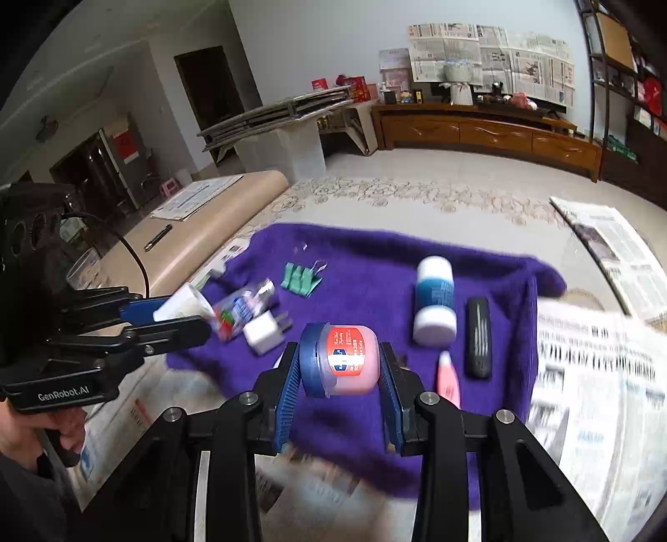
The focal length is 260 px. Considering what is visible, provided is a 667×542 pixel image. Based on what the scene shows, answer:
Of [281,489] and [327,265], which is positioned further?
[327,265]

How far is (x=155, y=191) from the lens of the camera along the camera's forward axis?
3310mm

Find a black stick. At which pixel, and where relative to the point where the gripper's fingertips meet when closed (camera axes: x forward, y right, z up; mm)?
(478, 338), offset (57, 114, -7)

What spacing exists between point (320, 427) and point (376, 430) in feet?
0.143

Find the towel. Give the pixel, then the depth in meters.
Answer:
(375, 259), 0.293 meters

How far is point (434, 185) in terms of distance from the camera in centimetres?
41.6

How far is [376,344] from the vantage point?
0.360 ft

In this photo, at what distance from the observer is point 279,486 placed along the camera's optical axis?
0.149 metres

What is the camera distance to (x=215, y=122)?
3.007 metres

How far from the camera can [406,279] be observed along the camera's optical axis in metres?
0.266

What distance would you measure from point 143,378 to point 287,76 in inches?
115.88

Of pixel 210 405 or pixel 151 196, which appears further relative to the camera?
pixel 151 196

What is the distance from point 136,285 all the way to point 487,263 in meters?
0.500

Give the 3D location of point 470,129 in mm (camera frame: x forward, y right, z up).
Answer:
(1413, 947, 1113)

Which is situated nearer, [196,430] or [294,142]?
[196,430]

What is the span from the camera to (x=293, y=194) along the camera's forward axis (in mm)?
512

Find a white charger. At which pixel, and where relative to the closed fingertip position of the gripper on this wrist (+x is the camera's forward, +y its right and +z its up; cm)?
(264, 330), offset (9.7, -6.9, -0.5)

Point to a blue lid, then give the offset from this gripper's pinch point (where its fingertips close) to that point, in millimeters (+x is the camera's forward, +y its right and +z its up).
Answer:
(314, 360), offset (-26, -11, 5)

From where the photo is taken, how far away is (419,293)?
0.702ft

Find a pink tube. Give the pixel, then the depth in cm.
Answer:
(447, 375), 17.3 cm

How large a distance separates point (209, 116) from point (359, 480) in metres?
4.256

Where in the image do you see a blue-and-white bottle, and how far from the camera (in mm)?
(435, 298), 196 mm

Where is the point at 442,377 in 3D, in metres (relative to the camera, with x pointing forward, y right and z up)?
(0.173, 0.078, -0.070)
